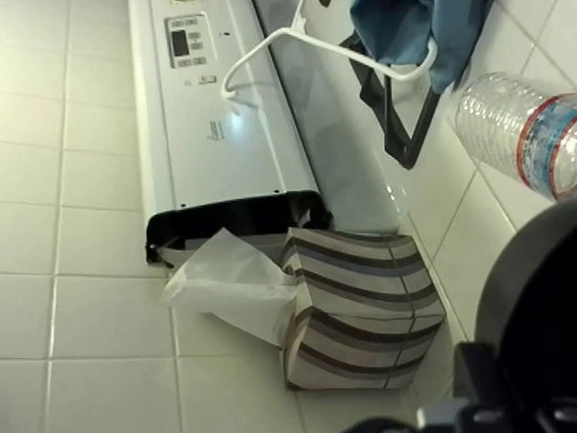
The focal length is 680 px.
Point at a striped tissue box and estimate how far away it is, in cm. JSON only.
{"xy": [369, 312], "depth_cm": 59.3}
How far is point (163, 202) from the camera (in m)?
0.66
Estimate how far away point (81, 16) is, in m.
1.09
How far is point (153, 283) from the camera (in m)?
0.70
